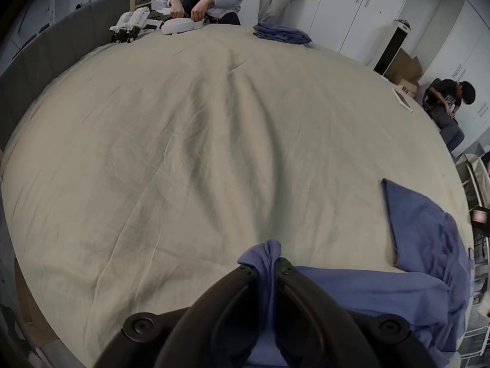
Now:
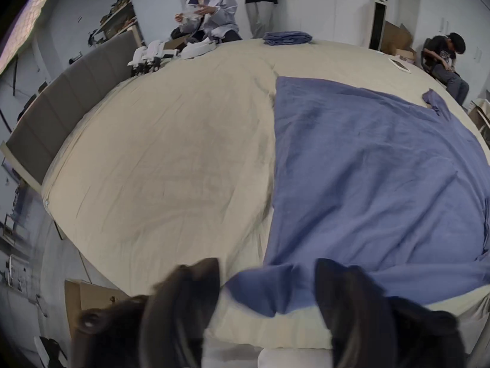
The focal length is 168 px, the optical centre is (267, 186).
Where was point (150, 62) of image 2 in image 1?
[128, 31]
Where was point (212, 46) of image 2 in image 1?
[197, 25]
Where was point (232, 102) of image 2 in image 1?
[151, 114]
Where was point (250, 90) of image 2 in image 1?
[184, 97]
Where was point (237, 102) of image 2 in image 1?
[156, 116]
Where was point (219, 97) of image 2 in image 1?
[145, 102]
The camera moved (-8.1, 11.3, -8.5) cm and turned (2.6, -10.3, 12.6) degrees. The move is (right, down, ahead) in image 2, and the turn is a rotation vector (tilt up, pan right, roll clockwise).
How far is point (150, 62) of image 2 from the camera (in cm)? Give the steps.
Match in image 1: (128, 31)
Lens distortion: too large to triangulate
Depth: about 61.3 cm
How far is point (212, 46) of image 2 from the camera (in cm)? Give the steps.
Match in image 1: (197, 25)
Lens distortion: too large to triangulate
Depth: about 65.3 cm
